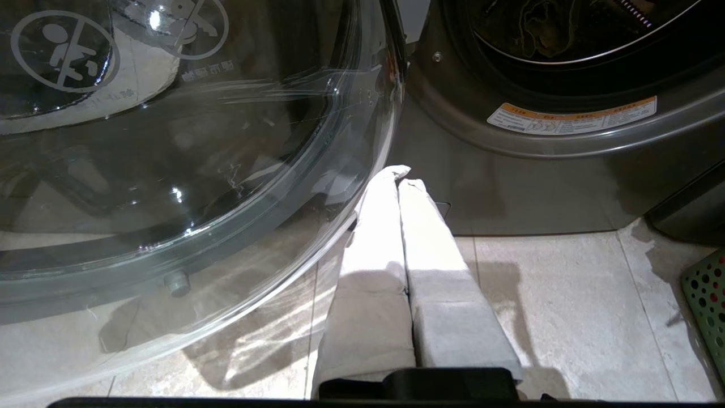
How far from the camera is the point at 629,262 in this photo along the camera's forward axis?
31.41 inches

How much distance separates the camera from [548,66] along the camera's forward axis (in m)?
0.557

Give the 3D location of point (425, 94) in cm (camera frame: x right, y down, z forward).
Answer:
(8.1, -14.7, 47.9)

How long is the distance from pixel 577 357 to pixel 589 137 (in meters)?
0.418

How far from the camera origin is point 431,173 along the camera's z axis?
60.8 cm

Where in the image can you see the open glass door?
(170, 170)

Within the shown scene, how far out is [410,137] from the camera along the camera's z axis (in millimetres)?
535

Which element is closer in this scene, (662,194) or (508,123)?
(508,123)

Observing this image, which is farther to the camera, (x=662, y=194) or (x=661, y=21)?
(x=662, y=194)

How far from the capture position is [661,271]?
0.788m

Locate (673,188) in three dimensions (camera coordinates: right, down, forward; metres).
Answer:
(0.577, -0.035, 0.678)

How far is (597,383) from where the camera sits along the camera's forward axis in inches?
26.30

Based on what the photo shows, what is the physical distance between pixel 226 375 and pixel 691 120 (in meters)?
0.846

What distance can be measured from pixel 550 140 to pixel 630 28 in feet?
0.718

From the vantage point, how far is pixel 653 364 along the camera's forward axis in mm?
687

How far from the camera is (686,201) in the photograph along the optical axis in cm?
74.2

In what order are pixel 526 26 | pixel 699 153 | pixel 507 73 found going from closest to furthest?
pixel 507 73 → pixel 699 153 → pixel 526 26

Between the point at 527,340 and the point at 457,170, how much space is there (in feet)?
1.220
